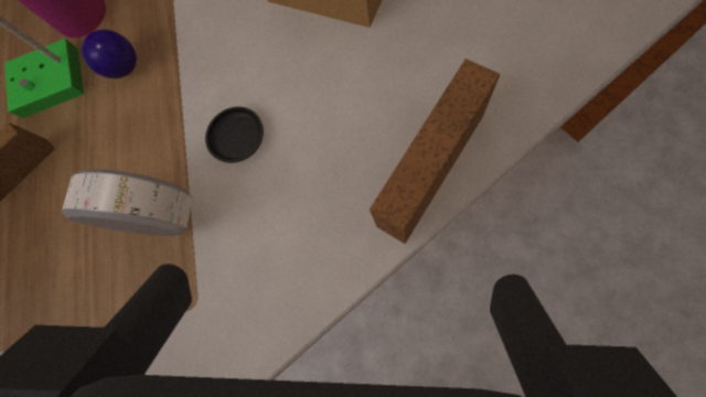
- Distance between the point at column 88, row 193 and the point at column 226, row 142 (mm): 121
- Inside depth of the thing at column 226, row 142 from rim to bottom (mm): 7
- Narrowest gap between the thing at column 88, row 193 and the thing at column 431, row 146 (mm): 149
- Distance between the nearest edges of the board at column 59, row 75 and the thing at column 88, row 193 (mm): 135
